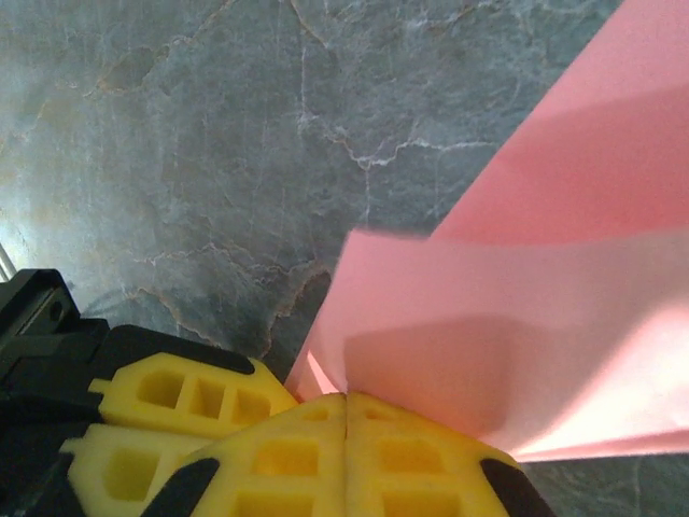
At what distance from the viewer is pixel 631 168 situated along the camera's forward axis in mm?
68

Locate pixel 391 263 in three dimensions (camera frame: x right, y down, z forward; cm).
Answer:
(0.9, 0.2, 9.3)

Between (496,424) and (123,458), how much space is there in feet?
0.254

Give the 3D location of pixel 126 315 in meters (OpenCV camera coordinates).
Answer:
(-0.113, 0.031, 0.213)

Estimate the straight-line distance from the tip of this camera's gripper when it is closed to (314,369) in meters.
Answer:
0.014

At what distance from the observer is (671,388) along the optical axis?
65 millimetres

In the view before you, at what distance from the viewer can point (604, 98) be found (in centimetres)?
7.0

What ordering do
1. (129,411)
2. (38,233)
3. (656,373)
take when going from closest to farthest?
(656,373) → (129,411) → (38,233)

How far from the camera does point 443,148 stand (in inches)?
3.56

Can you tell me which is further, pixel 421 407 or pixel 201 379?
pixel 201 379

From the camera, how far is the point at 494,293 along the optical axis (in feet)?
0.258

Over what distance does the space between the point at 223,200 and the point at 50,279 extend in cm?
5.9

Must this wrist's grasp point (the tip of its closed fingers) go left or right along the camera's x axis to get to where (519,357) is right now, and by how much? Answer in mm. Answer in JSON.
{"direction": "right", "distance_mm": 30}

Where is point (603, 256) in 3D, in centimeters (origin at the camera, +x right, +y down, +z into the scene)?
(4.2, 0.0, 6.9)

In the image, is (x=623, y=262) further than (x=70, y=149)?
No

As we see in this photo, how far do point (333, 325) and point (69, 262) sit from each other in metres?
0.246

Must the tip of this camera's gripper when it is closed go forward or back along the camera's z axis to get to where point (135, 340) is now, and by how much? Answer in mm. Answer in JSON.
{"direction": "forward", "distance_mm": 18}

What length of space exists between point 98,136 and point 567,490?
0.800 feet

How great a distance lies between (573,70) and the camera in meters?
0.073

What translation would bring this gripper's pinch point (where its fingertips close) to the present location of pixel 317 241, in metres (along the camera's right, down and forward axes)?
(-0.009, -0.039, 0.025)

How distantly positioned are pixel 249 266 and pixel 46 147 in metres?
0.229

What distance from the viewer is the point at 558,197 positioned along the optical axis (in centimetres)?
7.4

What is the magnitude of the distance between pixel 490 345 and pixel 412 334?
0.048ft

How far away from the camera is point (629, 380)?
67mm

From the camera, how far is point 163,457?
9.1 cm

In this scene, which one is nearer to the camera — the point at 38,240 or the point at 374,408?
the point at 374,408

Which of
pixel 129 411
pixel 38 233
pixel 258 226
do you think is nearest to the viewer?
pixel 129 411
